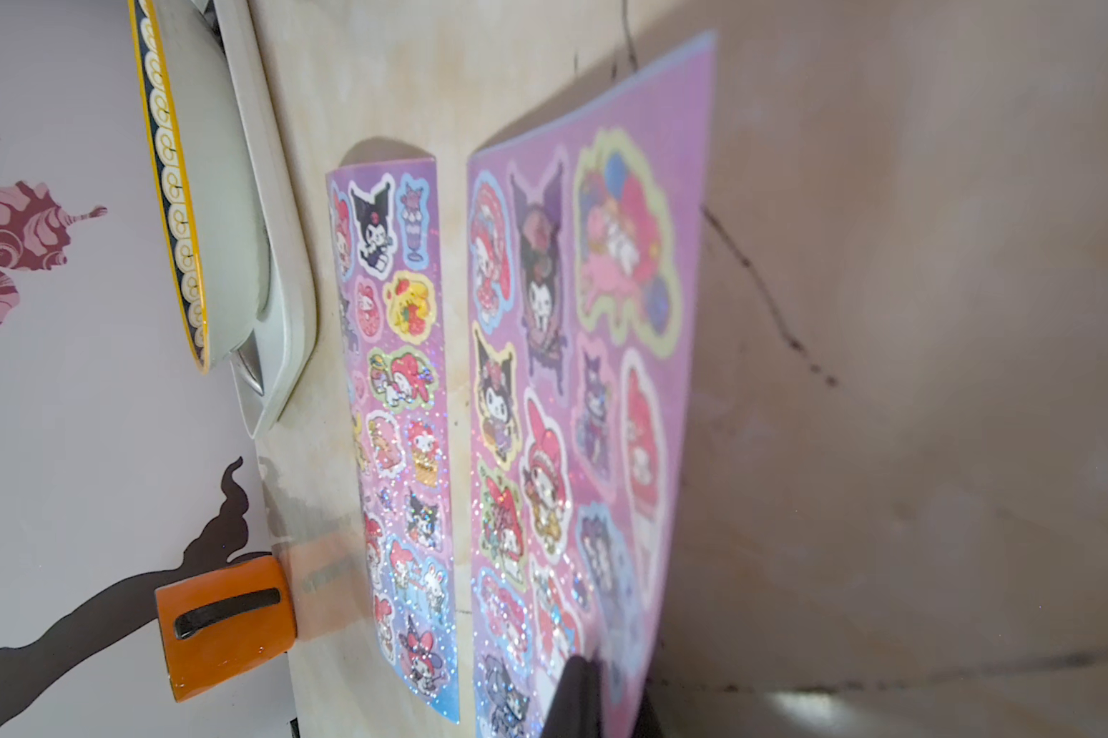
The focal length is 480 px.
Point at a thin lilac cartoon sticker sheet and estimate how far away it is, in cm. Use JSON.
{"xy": [383, 209], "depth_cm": 13.3}
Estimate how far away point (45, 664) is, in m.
0.434
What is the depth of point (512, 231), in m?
0.097
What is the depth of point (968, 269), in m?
0.046
